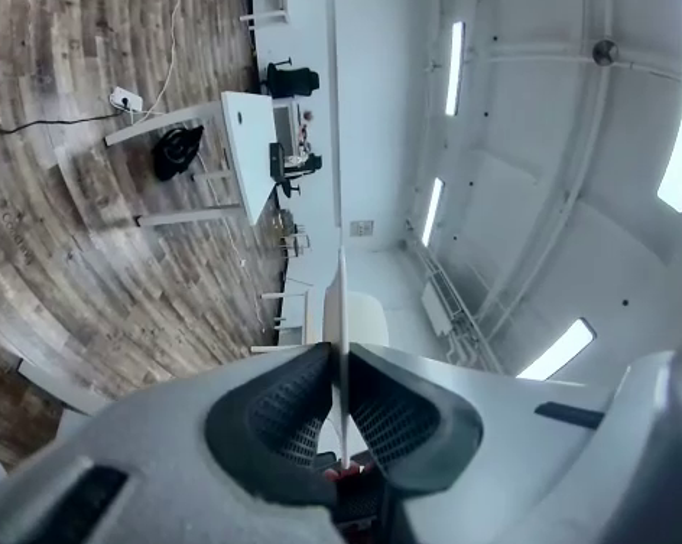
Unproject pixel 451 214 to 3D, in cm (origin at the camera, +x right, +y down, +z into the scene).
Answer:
(184.0, -91.5, 330.2)

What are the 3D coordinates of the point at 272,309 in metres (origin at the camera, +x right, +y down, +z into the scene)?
(-1.190, 0.674, 3.740)

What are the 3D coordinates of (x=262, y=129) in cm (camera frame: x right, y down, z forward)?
(-46.1, -81.8, 104.9)

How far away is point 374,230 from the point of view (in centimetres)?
494.6

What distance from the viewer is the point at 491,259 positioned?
2.79 metres

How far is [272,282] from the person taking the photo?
151.79 inches

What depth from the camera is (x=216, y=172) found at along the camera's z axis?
146.2 cm

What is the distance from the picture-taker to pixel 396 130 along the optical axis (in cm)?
339.3

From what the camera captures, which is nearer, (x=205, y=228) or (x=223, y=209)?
(x=223, y=209)

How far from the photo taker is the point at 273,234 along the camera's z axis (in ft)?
13.56

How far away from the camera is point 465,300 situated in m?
3.53

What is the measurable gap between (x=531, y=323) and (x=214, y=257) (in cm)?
361.9

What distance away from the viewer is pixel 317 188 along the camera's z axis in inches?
164.71

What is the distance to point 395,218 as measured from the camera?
4761mm

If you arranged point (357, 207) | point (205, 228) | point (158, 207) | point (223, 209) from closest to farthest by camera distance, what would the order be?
point (223, 209) < point (158, 207) < point (205, 228) < point (357, 207)

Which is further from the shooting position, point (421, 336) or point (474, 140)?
point (421, 336)

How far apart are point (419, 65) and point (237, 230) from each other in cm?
393.0

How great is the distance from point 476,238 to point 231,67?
13.828 feet

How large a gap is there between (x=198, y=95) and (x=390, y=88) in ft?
10.08

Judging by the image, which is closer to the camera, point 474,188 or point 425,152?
point 474,188

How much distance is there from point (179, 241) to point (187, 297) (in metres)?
0.42

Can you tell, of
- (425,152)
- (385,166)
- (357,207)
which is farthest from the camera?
(357,207)

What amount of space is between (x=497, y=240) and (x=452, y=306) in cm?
115.0
